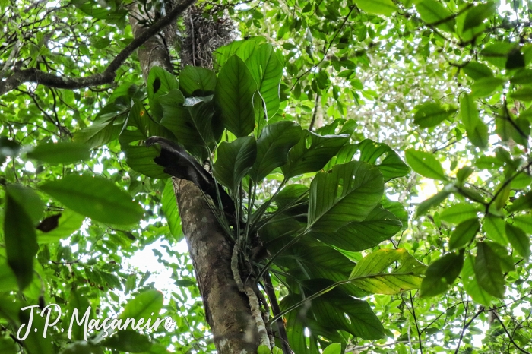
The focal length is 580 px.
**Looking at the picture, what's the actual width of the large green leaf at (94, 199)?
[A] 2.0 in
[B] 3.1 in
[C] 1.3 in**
A

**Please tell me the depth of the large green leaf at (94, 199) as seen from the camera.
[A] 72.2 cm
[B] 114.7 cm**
A

